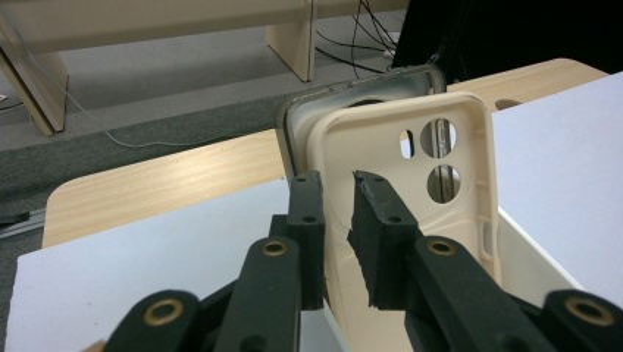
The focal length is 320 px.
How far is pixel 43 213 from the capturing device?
110.8 cm

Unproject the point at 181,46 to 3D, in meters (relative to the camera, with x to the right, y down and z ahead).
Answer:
(-0.830, -0.834, 2.028)

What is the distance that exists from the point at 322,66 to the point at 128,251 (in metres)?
1.76

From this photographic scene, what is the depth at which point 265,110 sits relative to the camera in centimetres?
154.7

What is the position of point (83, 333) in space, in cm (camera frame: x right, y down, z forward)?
(-13.8, 9.5, 19.1)

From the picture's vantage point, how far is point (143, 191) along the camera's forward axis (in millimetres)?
305

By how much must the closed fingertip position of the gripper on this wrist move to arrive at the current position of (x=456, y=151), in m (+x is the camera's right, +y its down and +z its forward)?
(0.050, -0.017, 0.016)

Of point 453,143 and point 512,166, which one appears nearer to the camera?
point 453,143

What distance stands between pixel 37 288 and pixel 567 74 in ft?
2.34

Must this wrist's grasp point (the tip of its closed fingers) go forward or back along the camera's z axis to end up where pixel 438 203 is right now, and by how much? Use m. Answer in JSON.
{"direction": "forward", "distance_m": 0.022}

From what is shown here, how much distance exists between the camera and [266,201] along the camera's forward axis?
27.5cm

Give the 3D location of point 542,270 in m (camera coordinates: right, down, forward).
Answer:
(0.082, 0.034, 0.112)

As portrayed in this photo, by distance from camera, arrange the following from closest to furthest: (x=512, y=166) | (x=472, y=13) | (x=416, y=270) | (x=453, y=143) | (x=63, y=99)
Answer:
(x=416, y=270), (x=453, y=143), (x=512, y=166), (x=472, y=13), (x=63, y=99)

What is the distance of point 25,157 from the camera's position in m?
1.28

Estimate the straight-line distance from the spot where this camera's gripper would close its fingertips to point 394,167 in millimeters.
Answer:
26

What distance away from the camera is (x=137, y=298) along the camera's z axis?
0.21 m

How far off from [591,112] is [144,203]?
20.79 inches

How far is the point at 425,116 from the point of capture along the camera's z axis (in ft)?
0.40

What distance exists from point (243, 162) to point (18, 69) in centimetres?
142.7

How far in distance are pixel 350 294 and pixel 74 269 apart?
0.684 feet

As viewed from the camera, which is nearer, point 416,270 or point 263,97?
point 416,270

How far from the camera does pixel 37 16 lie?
1.12 m

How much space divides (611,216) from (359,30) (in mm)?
2102

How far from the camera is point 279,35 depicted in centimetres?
182.6

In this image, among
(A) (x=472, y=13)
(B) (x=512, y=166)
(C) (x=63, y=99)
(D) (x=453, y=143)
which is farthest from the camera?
(C) (x=63, y=99)

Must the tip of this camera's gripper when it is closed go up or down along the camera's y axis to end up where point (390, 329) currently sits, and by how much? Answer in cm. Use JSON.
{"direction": "down", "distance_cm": 5.7}
